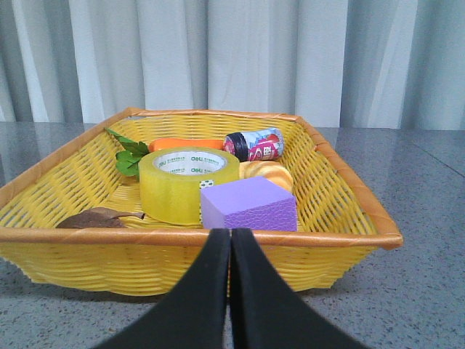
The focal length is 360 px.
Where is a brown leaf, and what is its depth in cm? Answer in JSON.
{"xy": [94, 218], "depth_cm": 29.2}
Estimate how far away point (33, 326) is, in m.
0.245
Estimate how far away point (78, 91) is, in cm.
73.2
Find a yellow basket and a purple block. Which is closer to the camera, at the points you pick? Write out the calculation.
Yellow basket: at (182, 236), depth ≈ 21.0 cm
Purple block: at (249, 206), depth ≈ 25.6 cm
Comparison: 21.0 < 25.6
Answer: yellow basket
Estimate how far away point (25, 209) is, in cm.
27.3
